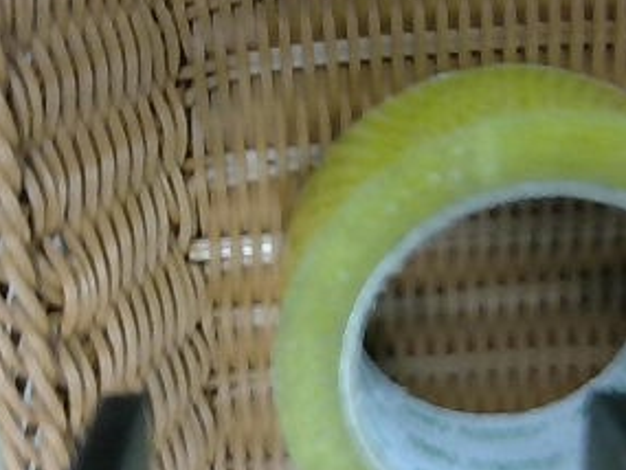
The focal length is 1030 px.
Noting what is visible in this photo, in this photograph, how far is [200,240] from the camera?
25.7cm

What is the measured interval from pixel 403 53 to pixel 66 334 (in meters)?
0.10

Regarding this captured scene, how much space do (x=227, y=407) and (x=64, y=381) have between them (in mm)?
64

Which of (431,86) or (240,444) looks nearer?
(431,86)

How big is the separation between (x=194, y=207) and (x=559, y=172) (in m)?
0.10

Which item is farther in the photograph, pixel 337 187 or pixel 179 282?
pixel 179 282

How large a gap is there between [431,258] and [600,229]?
0.04 metres

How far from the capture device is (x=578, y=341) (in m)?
0.26

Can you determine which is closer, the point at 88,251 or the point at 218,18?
the point at 88,251

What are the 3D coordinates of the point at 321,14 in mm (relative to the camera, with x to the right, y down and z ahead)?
(2, -52, 240)

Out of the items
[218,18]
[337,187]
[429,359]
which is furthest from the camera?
[429,359]

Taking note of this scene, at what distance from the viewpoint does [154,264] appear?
242 mm

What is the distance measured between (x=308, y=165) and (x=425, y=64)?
0.04m

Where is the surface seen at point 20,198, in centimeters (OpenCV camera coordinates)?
(-5.8, -0.7, 20.4)

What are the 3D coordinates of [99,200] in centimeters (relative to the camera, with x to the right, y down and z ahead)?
(-4.7, -0.7, 22.4)

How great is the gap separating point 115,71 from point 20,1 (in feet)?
0.10

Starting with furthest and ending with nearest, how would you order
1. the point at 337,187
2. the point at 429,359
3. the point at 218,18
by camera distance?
the point at 429,359 > the point at 218,18 > the point at 337,187

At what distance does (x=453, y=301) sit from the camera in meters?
0.26

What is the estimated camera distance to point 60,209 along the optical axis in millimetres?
212

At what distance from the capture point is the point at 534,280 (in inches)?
10.15

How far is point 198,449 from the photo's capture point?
0.27 meters

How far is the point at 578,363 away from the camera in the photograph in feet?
0.86

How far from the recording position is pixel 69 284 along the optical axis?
212mm
